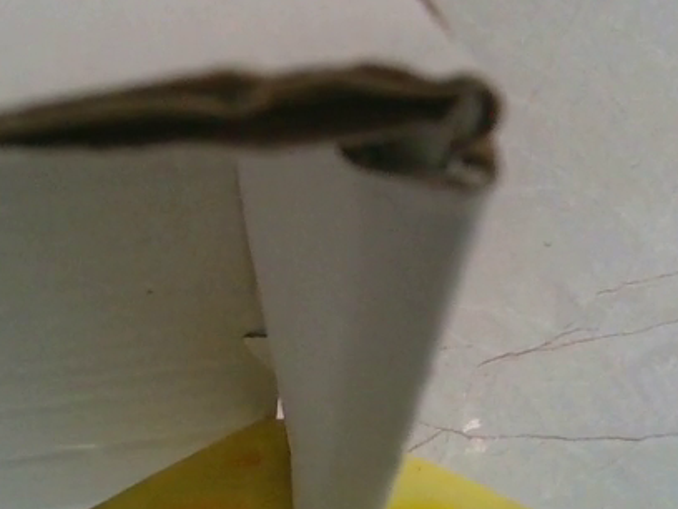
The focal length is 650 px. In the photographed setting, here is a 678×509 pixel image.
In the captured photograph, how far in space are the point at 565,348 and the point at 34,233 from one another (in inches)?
4.08

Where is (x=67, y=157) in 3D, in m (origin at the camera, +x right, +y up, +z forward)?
(-0.043, 0.016, 0.101)

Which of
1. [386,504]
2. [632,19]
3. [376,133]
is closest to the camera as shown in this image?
[386,504]

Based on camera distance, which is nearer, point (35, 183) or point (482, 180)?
point (35, 183)

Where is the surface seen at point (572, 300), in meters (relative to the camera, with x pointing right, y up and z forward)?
(0.046, -0.009, 0.134)

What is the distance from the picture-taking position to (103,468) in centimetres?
12.0

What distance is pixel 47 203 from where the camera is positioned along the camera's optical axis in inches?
4.09

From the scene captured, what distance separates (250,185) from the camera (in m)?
0.10

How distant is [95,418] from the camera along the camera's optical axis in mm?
117

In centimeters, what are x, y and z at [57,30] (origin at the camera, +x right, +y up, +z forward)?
(-4.0, 3.2, 8.9)

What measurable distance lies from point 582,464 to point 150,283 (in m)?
0.10

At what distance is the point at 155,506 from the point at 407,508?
0.03m

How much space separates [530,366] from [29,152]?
102 millimetres

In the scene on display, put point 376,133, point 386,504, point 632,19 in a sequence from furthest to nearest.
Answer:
1. point 632,19
2. point 376,133
3. point 386,504

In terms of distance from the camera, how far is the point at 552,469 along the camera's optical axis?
0.14 m

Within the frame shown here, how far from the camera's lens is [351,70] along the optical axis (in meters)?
0.09

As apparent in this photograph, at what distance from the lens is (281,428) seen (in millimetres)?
91

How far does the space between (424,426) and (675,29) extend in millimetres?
90

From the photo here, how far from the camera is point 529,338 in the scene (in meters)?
0.13

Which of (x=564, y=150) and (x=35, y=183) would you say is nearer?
(x=35, y=183)

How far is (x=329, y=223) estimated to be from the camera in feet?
0.29

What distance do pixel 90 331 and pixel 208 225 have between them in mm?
28
